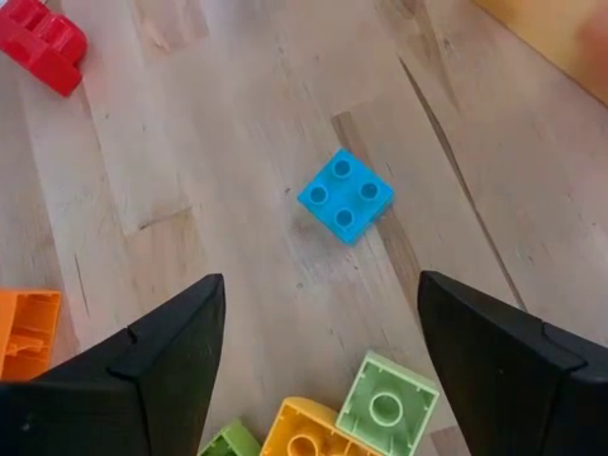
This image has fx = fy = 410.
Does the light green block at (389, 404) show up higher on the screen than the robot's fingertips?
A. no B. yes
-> A. no
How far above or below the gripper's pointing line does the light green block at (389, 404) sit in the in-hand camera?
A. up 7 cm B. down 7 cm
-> B. down 7 cm
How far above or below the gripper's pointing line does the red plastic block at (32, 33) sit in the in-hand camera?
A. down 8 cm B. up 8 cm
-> B. up 8 cm
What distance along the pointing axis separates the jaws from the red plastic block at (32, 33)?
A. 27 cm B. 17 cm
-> B. 17 cm
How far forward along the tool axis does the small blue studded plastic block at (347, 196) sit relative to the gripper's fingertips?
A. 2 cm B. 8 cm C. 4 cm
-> B. 8 cm
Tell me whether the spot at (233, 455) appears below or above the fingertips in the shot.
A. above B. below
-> B. below
